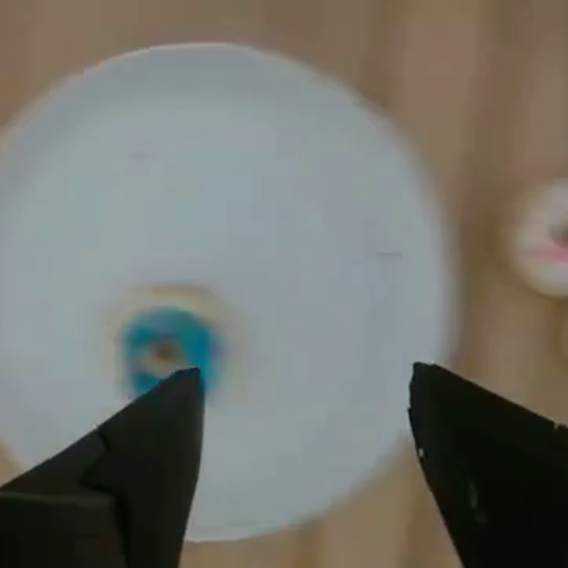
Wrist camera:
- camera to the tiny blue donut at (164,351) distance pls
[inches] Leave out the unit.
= 8.1
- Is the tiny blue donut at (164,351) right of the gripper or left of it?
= left
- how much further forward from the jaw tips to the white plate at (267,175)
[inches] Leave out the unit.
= 4.5
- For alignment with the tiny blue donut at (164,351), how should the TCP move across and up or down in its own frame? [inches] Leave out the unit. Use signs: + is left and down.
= +1.8, +1.5
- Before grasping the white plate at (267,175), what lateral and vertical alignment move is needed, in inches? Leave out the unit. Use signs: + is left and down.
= +0.2, -1.1
